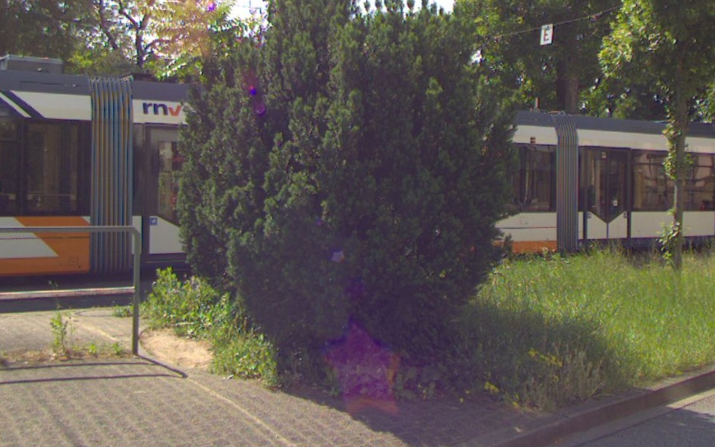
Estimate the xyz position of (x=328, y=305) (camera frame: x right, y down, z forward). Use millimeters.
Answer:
(-235, 608, 6170)

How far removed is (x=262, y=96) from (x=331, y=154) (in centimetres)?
101

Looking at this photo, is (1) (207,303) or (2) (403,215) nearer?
(2) (403,215)

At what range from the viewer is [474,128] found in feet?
21.0

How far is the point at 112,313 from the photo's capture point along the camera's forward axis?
8.34 m

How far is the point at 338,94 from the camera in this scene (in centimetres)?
586

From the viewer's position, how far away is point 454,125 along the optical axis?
19.5ft

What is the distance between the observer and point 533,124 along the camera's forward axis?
18.0 meters

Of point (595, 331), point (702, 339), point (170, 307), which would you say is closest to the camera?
point (595, 331)

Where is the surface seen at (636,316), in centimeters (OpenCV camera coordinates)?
(254, 81, 760)

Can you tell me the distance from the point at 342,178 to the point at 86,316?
3966mm

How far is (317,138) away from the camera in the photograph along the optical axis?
555 centimetres

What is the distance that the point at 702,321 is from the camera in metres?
7.85

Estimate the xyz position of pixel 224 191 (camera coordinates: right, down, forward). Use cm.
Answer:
(-108, -24, 635)

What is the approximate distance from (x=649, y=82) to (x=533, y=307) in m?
5.60

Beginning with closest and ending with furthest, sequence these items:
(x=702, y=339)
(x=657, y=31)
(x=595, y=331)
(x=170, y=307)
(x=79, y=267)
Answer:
(x=595, y=331)
(x=702, y=339)
(x=170, y=307)
(x=657, y=31)
(x=79, y=267)

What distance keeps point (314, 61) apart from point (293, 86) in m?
0.79

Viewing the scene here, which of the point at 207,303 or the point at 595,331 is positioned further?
the point at 207,303

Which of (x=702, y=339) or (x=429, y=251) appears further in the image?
(x=702, y=339)

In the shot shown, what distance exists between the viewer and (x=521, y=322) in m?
7.47

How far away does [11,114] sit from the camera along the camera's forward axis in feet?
38.1

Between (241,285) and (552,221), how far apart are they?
13455mm

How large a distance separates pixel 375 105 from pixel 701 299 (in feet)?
14.9
